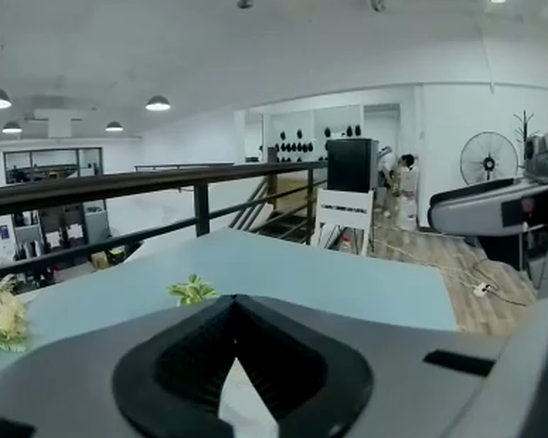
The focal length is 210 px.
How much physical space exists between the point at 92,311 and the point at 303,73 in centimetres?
388.3

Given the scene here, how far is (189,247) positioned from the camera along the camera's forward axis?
0.71 meters

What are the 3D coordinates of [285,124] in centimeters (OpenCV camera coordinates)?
(36.0, -248.6, 532.9)

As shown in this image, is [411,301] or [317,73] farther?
[317,73]

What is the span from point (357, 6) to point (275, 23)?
4.567 ft

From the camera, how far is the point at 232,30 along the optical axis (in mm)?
2835

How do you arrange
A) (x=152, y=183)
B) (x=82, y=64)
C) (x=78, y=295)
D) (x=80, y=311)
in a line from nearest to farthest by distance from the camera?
1. (x=80, y=311)
2. (x=78, y=295)
3. (x=152, y=183)
4. (x=82, y=64)

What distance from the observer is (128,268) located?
517 millimetres

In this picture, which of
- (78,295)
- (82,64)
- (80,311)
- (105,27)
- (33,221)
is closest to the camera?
(80,311)

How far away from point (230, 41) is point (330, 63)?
77.53 inches

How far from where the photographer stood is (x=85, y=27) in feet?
5.54

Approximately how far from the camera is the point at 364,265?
0.62 metres

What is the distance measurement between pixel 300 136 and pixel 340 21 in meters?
2.90

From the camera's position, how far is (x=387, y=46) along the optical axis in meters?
2.42

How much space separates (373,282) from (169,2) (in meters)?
3.82

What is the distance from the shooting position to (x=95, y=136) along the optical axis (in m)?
4.58

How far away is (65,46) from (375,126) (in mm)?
6390

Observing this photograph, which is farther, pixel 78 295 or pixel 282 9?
pixel 282 9

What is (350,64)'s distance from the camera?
273.5cm

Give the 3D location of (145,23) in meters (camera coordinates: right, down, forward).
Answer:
(-1.921, -3.081, 2.118)

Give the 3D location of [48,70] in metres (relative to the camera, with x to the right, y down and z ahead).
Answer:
(-4.418, -2.899, 2.152)

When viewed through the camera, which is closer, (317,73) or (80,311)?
(80,311)

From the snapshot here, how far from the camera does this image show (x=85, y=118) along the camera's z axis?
13.392 ft
